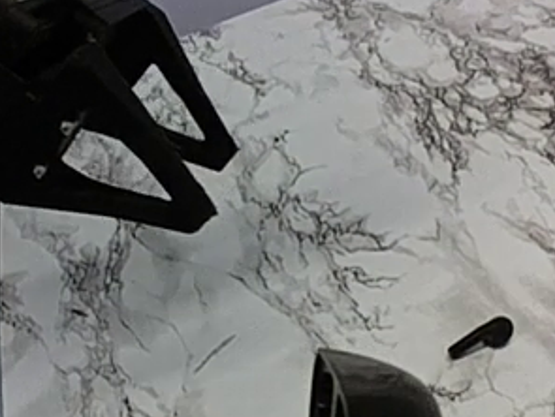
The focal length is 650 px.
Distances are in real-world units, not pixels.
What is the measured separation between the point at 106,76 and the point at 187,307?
0.568ft

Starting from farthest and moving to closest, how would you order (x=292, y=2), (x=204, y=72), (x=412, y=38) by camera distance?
1. (x=292, y=2)
2. (x=204, y=72)
3. (x=412, y=38)

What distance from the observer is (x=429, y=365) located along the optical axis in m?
0.286

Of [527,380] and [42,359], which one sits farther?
[42,359]

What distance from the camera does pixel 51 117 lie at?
21.1cm

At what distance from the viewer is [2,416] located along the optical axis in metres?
0.317

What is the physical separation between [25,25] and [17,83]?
2.1 centimetres

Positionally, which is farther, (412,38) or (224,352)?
(412,38)

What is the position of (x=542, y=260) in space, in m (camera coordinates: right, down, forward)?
(0.137, 0.026, 0.316)

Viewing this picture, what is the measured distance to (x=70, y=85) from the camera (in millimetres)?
207

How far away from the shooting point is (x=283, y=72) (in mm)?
537

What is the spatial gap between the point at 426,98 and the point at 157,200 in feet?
0.899

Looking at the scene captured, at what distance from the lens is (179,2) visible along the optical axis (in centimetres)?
69.5

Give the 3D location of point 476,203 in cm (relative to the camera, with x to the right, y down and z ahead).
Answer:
(11.4, -0.3, 36.0)

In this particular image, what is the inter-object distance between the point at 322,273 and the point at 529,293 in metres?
0.110

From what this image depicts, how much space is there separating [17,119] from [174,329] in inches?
6.47

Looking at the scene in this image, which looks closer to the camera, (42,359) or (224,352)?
(224,352)

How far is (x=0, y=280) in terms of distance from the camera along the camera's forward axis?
408 millimetres

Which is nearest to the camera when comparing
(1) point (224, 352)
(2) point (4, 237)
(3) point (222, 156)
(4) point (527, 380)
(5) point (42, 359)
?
(4) point (527, 380)

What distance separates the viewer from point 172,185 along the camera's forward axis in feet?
0.766

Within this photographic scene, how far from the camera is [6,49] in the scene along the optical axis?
0.677 feet

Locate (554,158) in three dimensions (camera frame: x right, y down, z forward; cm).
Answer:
(17.0, -3.1, 37.3)

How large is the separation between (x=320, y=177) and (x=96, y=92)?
0.223m
